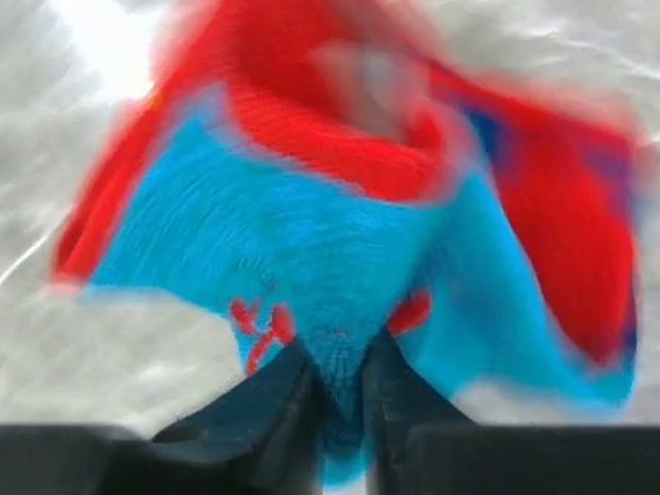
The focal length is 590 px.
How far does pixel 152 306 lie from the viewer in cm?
28.4

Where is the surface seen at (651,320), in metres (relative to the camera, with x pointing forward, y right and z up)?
(0.260, 0.149, -0.034)

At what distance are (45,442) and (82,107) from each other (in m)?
0.262

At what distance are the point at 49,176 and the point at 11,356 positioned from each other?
9.4 centimetres

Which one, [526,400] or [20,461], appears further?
[526,400]

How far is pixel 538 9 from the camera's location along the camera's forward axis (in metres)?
0.239

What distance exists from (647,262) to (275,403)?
226 mm

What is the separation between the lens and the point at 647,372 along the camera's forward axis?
266 mm

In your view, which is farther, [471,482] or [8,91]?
[8,91]

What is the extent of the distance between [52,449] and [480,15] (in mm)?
247

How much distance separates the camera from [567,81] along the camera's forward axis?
0.243m

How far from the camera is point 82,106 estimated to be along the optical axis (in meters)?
0.268

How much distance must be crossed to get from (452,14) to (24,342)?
25.4cm

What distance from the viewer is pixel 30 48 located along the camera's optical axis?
0.265m

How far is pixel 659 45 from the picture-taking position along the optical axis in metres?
0.236

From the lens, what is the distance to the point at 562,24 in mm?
239

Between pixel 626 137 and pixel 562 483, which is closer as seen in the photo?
pixel 562 483

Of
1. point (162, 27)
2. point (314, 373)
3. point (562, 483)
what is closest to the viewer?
point (562, 483)

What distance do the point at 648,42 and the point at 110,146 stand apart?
0.237 meters

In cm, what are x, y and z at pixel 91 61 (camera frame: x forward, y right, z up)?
(26.3, -10.4, 8.1)

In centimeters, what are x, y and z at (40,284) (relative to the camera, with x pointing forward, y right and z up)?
(28.8, -13.9, -1.8)

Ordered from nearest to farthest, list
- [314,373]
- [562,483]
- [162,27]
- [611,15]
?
[562,483], [314,373], [611,15], [162,27]

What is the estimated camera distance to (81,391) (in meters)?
0.298
